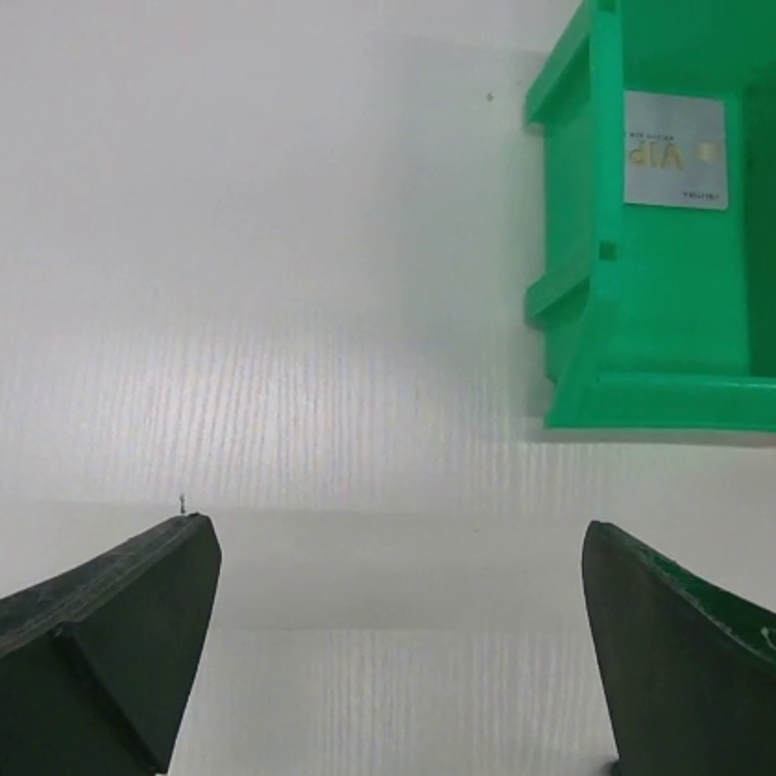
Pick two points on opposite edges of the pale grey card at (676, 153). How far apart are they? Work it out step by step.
Physical size: about 5.2 cm
Opposite edges: (676, 97), (676, 206)
Apparent size = 206 - 97 = 109 px
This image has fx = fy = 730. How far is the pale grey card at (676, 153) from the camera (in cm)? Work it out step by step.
Distance = focal length * physical size / apparent size = 730 * 5.2 / 109 = 34.8 cm
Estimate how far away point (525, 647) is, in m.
0.31
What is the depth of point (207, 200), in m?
0.30
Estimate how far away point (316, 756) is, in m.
0.29
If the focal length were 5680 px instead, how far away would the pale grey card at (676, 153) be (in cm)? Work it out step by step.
Distance = focal length * physical size / apparent size = 5680 * 5.2 / 109 = 271.0 cm
